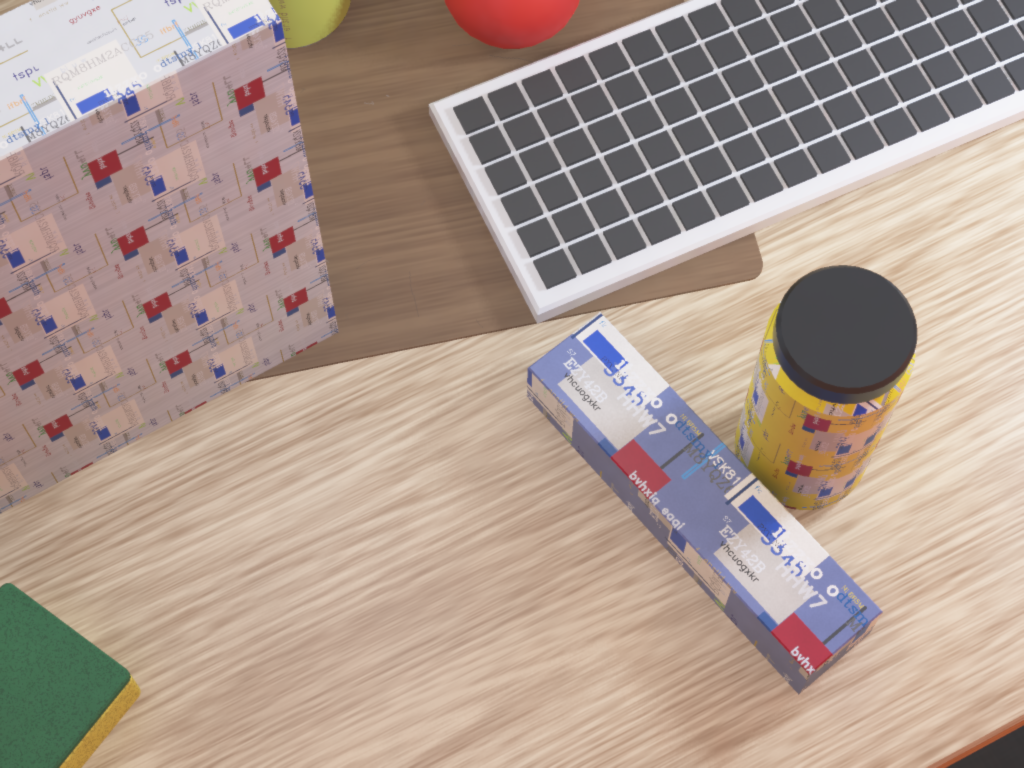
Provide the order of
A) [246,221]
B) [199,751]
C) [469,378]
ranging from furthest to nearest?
[469,378] → [199,751] → [246,221]

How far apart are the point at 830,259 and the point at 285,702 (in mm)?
346

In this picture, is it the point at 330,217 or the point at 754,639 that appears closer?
the point at 754,639

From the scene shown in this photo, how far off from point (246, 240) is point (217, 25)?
0.471 ft

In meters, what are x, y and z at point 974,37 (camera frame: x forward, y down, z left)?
(1.032, -0.179, -0.238)

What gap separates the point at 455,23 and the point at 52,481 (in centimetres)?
31.9

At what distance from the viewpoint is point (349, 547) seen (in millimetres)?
941

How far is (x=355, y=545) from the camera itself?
3.087 ft

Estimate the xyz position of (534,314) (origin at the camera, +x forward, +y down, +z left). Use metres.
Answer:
(0.979, -0.034, -0.011)

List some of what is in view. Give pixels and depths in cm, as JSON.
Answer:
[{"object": "box", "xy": [701, 503], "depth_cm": 91.1}]

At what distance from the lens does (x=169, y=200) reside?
31.10 inches

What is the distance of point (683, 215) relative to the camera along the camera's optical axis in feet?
3.24

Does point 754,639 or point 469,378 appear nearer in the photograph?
point 754,639

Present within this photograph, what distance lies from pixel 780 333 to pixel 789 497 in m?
0.13

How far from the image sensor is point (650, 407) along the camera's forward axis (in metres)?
0.93

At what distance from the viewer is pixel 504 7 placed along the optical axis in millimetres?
993

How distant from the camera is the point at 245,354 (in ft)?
3.10

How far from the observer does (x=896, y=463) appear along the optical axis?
0.96m
